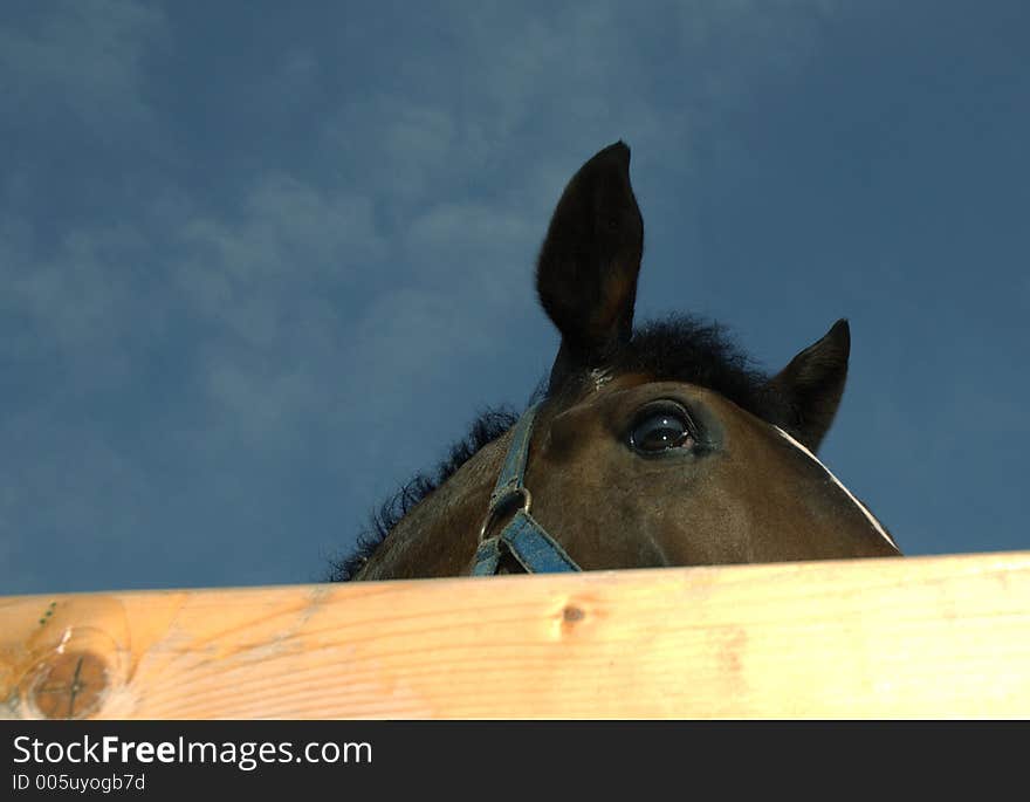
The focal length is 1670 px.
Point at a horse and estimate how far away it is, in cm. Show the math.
Location: (631, 436)
Opposite edges: (336, 562), (842, 393)
Apparent size = sqrt((842 - 336)^2 + (562 - 393)^2) = 533 px
True size ≈ 43.2 cm
Distance from the camera = focal length * true size / apparent size = 1670 * 43.2 / 533 = 135.4 cm
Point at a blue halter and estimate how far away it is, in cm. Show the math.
Location: (522, 521)
Opposite edges: (523, 412), (527, 571)
Apparent size = sqrt((527 - 523)^2 + (571 - 412)^2) = 159 px
True size ≈ 12.1 cm
Distance from the camera = focal length * true size / apparent size = 1670 * 12.1 / 159 = 127.1 cm
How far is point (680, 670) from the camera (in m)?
0.816
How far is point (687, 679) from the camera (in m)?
0.814
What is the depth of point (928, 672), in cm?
80.5
